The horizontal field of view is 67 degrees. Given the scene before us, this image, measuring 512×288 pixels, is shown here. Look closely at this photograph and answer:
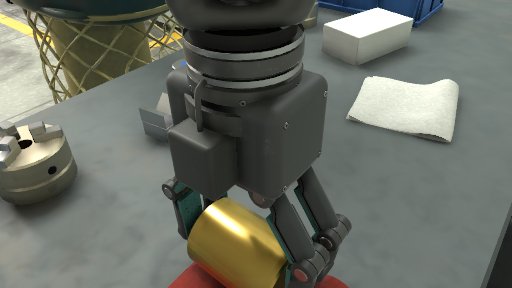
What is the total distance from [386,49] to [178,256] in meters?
0.509

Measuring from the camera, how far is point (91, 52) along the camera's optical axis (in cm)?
113.3

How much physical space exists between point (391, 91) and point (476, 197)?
0.693 feet

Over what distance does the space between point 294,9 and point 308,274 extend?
148mm

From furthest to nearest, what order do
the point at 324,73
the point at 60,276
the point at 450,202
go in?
the point at 324,73 > the point at 450,202 > the point at 60,276

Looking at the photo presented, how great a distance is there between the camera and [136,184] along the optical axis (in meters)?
0.416

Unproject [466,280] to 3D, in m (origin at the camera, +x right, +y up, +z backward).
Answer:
(0.173, -0.112, -0.317)

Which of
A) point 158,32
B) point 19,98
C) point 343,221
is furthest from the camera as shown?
point 158,32

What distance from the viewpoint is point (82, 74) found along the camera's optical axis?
1.150 m

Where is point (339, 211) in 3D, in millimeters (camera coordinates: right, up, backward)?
(82, -67, -380)

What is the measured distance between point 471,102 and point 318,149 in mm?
411

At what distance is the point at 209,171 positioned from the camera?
0.638ft

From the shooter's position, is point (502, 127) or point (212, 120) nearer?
point (212, 120)

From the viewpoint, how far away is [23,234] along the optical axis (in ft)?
1.191

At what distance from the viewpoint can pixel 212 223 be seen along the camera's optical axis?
29.2 centimetres

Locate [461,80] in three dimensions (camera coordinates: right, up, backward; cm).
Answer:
(31.6, 9.8, -59.2)

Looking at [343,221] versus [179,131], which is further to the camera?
[343,221]

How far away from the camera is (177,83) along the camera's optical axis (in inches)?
8.35

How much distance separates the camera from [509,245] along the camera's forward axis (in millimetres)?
664

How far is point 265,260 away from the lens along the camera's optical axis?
26.5 cm

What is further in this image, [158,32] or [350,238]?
[158,32]

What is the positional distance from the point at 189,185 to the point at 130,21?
2.794 feet

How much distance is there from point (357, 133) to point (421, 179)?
0.100 meters
